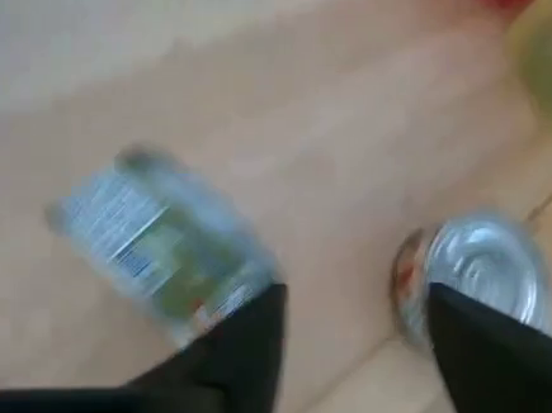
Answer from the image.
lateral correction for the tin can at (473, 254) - right
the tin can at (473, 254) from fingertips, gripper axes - right: 0.077 m, down: 0.038 m and forward: 0.116 m
